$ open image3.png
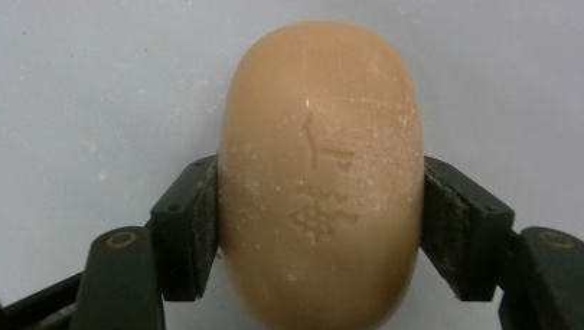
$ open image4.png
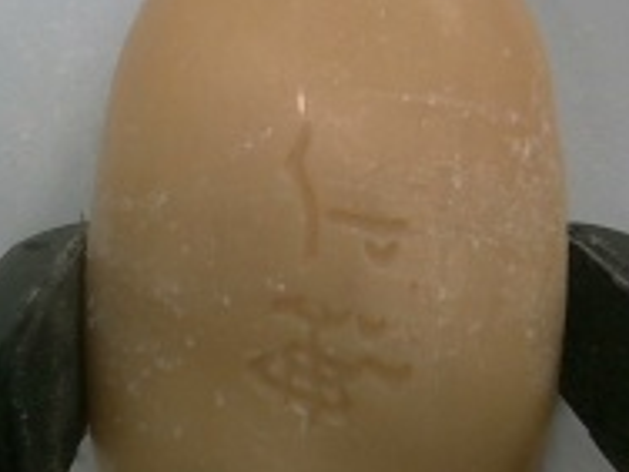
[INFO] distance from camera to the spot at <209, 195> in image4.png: 2.9 inches.
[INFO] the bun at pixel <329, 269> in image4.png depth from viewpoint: 2.9 inches.
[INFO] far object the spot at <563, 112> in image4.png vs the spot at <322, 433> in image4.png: The spot at <563, 112> in image4.png.
